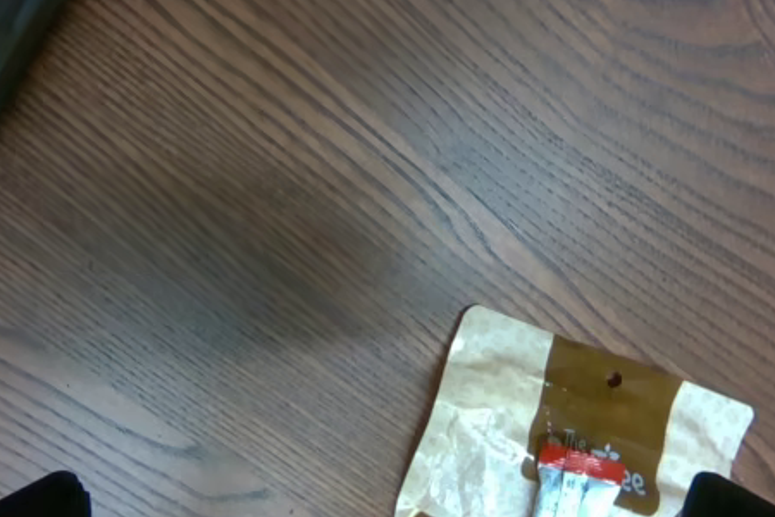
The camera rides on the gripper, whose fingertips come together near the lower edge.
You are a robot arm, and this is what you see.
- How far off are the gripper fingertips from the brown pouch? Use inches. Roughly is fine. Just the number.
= 7
